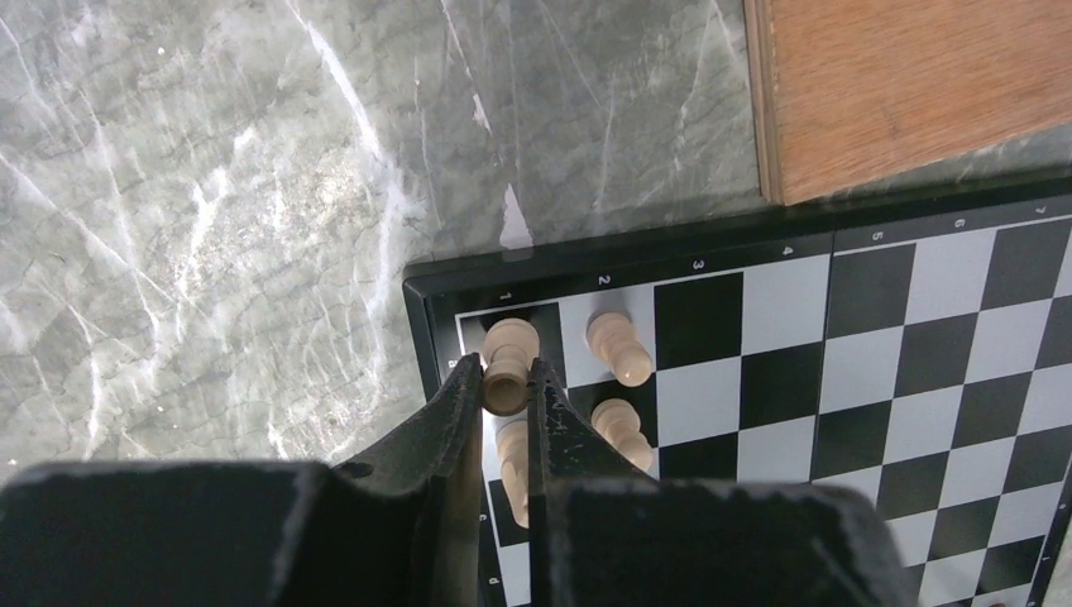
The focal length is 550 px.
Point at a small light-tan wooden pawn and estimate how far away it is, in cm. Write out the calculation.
Pixel: (616, 420)
Edges: (600, 405), (653, 458)
Size in the image = sqrt((653 - 600)^2 + (458 - 405)^2) = 75 px
Physical size: about 2.5 cm
Distance from the camera = focal length * physical size / size in the image = 550 * 2.5 / 75 = 18.3 cm
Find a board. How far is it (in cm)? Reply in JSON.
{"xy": [853, 331], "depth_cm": 19.7}
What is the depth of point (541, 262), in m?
0.17
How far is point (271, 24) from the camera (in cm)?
14.8
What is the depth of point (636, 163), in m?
0.18
